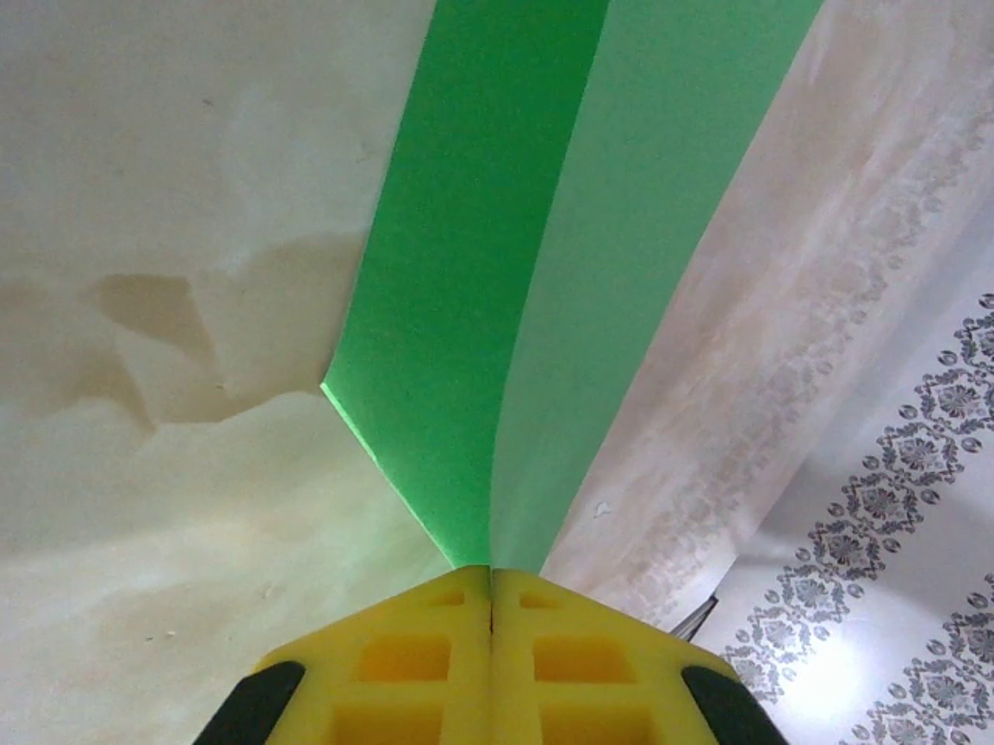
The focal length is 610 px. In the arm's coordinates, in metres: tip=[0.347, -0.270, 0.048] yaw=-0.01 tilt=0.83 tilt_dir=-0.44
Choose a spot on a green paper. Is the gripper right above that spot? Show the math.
Green paper: pixel (423, 356)
Going straight down, the gripper lands at: (366, 479)
Gap right in the image: about 0.009 m
Gap up in the image: about 0.030 m
Image right, in the arm's axes = (cos(yaw), sin(yaw)) = (cos(-0.01), sin(-0.01)) = (1.000, -0.010)
Image up, in the arm's axes = (-sin(yaw), cos(yaw)) = (0.010, 1.000)
Move = gap right * image right + gap up * image up = 0.009 * (1.000, -0.010) + 0.030 * (0.010, 1.000) = (0.009, 0.030) m
Target = tip + move = (0.347, -0.270) + (0.009, 0.030) = (0.356, -0.240) m
Length of the move = sqrt(0.009^2 + 0.030^2) = 0.031 m
Lined up (within 0.02 m)? 0.031 >= 0.02, so no
